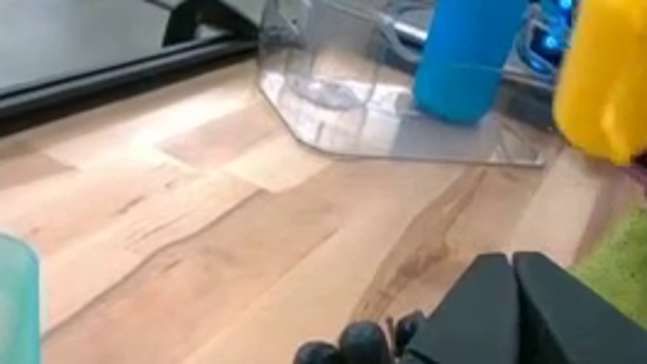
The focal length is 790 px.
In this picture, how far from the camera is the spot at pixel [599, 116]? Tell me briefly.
Depth: 0.401 m.
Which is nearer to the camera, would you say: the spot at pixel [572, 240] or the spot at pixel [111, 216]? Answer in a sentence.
The spot at pixel [111, 216] is the nearer one.
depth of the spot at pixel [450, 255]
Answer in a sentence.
It's roughly 0.461 m from the lens.
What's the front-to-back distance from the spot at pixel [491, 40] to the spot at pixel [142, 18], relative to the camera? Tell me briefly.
Roughly 2.572 m farther from the camera.
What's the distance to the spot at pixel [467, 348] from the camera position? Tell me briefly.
0.076 m or so.
